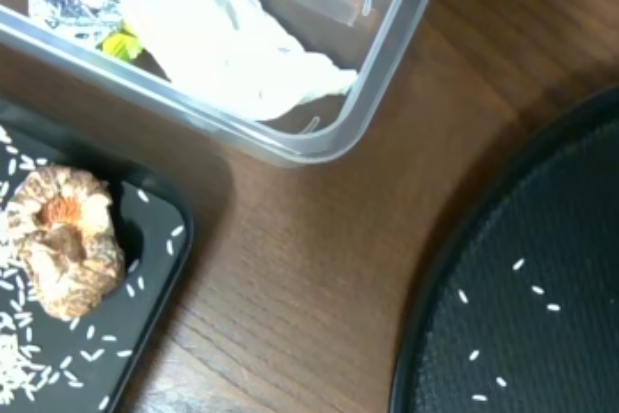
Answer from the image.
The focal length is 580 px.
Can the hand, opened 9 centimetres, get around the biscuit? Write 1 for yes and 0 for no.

1

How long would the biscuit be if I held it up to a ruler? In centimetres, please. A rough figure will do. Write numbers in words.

Six centimetres.

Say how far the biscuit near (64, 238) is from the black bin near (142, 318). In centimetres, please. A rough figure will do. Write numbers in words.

Five centimetres.

